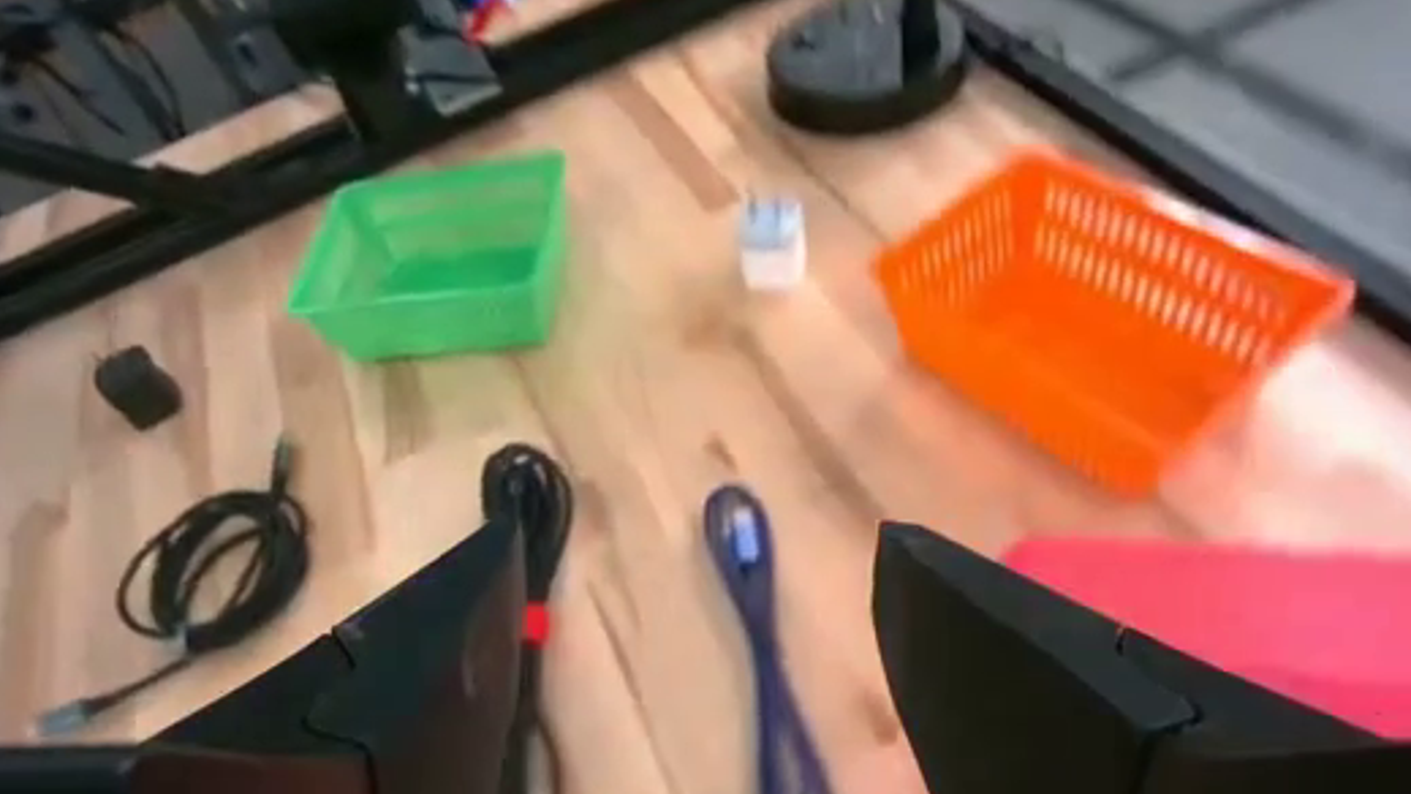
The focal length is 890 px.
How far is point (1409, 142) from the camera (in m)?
1.496
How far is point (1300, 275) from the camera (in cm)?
33.7
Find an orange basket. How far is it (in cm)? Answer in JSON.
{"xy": [1091, 303], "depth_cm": 42.4}
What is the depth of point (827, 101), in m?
0.540
